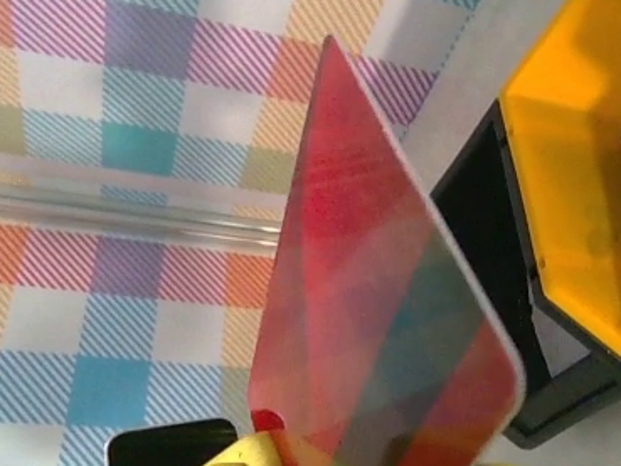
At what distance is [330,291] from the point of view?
3.60 inches

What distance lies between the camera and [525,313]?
0.448m

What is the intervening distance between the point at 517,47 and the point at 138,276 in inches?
22.70

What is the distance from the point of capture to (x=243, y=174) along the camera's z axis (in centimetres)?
87.8

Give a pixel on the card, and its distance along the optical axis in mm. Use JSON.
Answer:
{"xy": [376, 347], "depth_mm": 78}

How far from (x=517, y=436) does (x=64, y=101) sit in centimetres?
61.8

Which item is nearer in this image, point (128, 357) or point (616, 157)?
point (616, 157)

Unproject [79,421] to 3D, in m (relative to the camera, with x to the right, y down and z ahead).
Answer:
(-0.265, 0.218, 0.773)

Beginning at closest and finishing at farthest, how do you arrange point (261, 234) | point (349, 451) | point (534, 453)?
point (349, 451) < point (534, 453) < point (261, 234)

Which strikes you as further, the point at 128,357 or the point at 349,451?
the point at 128,357

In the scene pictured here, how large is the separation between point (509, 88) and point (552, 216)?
0.087 m

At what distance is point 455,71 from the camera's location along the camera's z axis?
2.150 feet

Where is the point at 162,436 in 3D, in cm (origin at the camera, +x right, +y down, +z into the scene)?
(-4.8, 6.6, 21.6)

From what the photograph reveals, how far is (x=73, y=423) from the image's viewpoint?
770mm

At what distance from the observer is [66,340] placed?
0.822 meters

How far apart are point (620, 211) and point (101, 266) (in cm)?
70.0

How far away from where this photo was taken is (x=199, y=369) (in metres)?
0.847

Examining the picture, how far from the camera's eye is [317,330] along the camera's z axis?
0.316 feet
